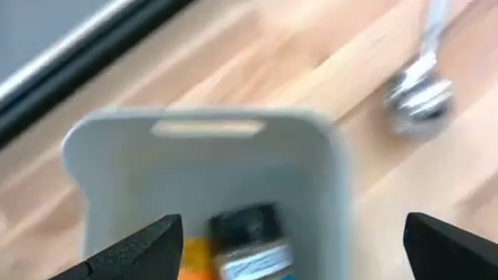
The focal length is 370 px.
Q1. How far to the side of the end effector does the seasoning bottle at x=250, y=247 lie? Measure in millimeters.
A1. left 15

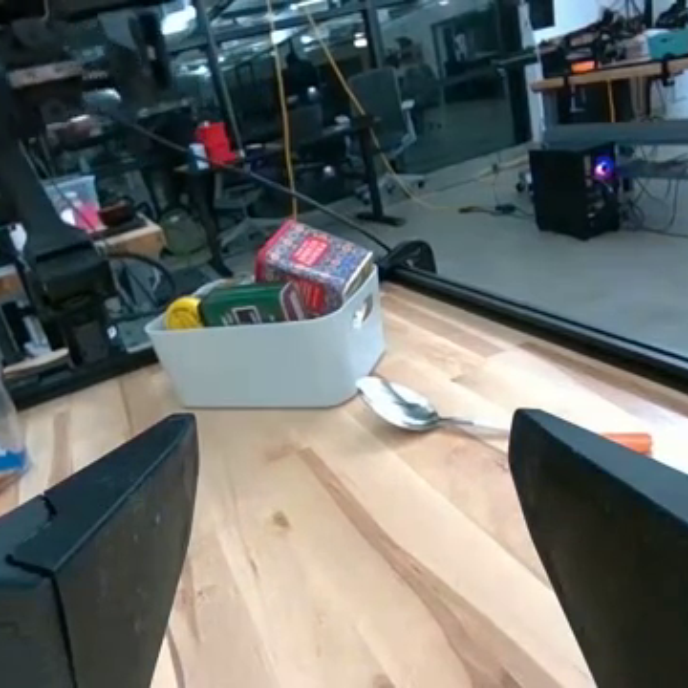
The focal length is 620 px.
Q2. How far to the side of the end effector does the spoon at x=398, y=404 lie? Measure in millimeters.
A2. right 57

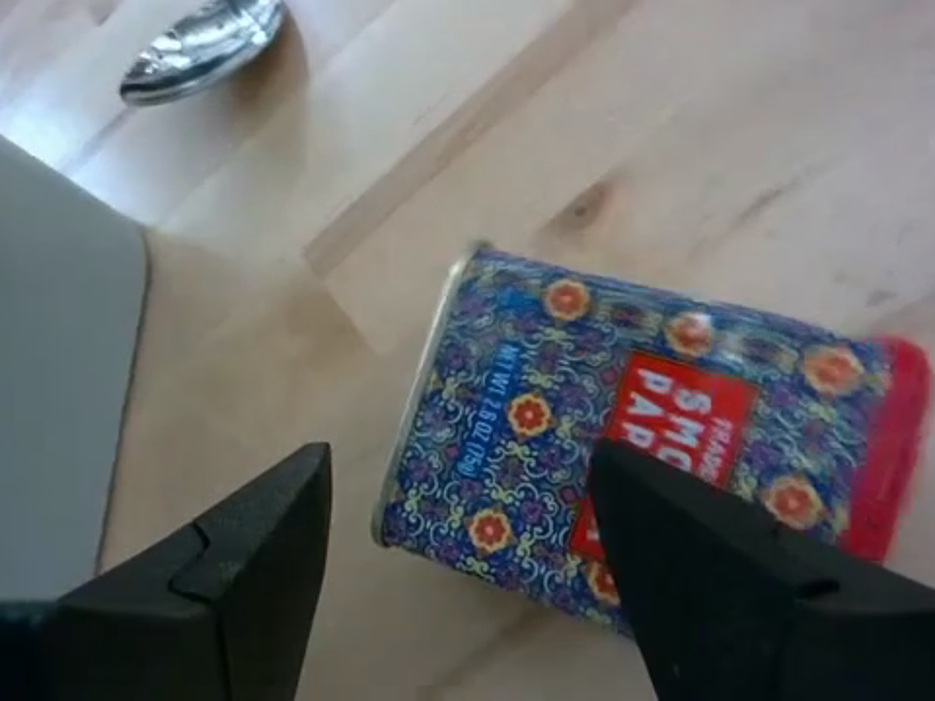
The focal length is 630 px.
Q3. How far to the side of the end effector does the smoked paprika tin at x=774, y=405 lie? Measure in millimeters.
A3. right 51

